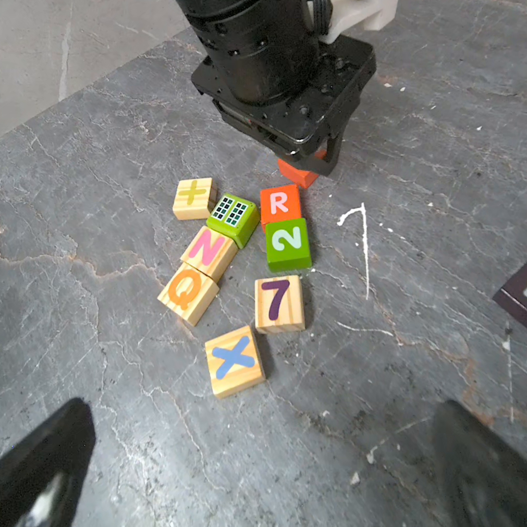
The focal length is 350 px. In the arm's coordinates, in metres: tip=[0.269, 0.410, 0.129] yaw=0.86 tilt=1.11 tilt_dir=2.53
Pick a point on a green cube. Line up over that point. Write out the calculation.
Green cube: pixel (287, 239)
Going straight down, the gripper lands at: (310, 454)
Offset right in the picture ≈ -0.006 m
Offset up in the picture ≈ 0.115 m
Picture right, in the arm's axes = (cos(yaw), sin(yaw)) = (cos(0.86), sin(0.86)) = (0.652, 0.758)
Picture up, in the arm's axes = (-sin(yaw), cos(yaw)) = (-0.758, 0.652)
Move = offset right × picture right + offset up × picture up = -0.006 × (0.652, 0.758) + 0.115 × (-0.758, 0.652) = (-0.091, 0.070) m
New position = tip + move = (0.269, 0.410) + (-0.091, 0.070) = (0.178, 0.480) m
Length of the move = √((-0.091)² + 0.070²) = 0.115 m
Lined up already (within 0.02 m)? 0.115 ≥ 0.02, so no
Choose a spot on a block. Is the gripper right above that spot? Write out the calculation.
Block: pixel (235, 369)
Going straight down, the gripper lands at: (310, 454)
Offset right in the picture ≈ -0.040 m
Offset up in the picture ≈ 0.038 m
Picture right, in the arm's axes = (cos(yaw), sin(yaw)) = (cos(0.86), sin(0.86)) = (0.652, 0.758)
Picture up, in the arm's axes = (-sin(yaw), cos(yaw)) = (-0.758, 0.652)
Move = offset right × picture right + offset up × picture up = -0.040 × (0.652, 0.758) + 0.038 × (-0.758, 0.652) = (-0.055, -0.006) m
New position = tip + move = (0.269, 0.410) + (-0.055, -0.006) = (0.214, 0.404) m
Length of the move = √((-0.055)² + (-0.006)²) = 0.055 m
Lined up (within 0.02 m)? 0.055 ≥ 0.02, so no
